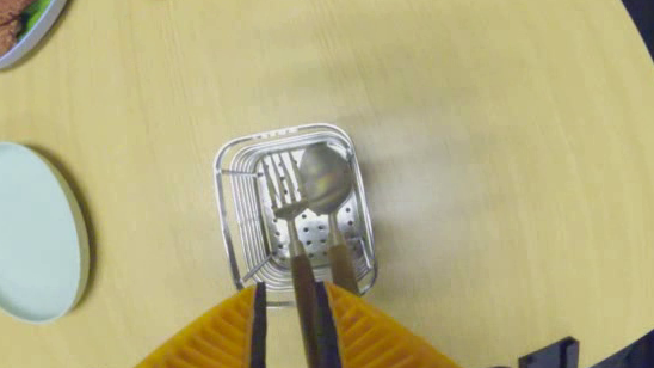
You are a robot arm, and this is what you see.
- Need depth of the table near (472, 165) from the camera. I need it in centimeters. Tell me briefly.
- 29.0 cm.
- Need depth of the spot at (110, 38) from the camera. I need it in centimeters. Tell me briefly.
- 30.6 cm.
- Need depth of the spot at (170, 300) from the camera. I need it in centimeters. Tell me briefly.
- 30.7 cm.
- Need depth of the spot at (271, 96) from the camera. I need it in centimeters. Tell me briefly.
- 30.1 cm.
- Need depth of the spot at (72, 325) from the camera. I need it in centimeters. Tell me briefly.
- 31.0 cm.
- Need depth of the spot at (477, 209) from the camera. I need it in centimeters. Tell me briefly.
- 29.0 cm.
